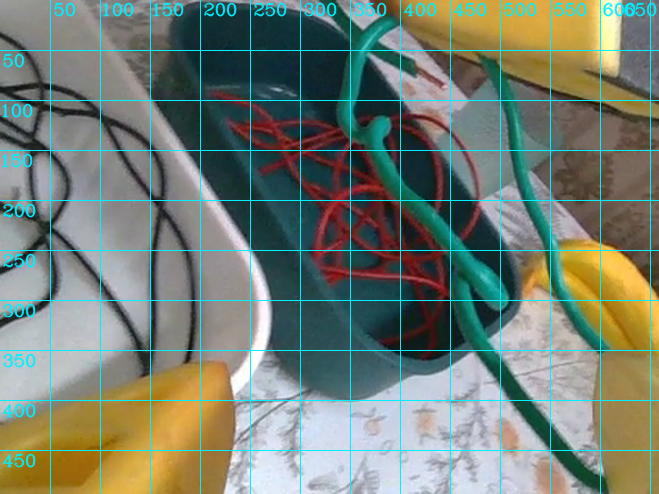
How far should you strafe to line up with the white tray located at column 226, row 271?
7.6 centimetres left
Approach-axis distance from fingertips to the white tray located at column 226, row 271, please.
14.8 centimetres
